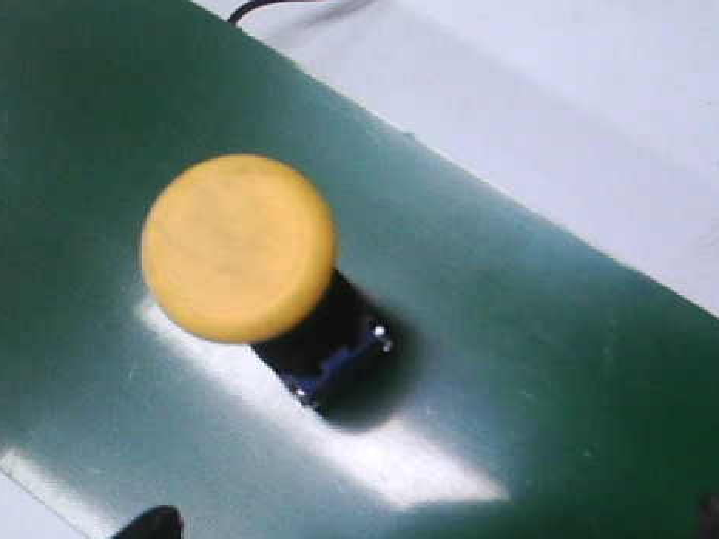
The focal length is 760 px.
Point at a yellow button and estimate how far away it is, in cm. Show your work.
Location: (239, 238)
Opposite edges: (142, 248), (335, 248)
Span in the image = 335 - 142 = 193 px
Physical span ≈ 3.4 cm
Depth = focal length * physical span / span in the image = 760 * 3.4 / 193 = 13.4 cm
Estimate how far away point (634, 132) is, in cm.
30.2
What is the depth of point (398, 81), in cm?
31.2
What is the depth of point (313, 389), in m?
0.189
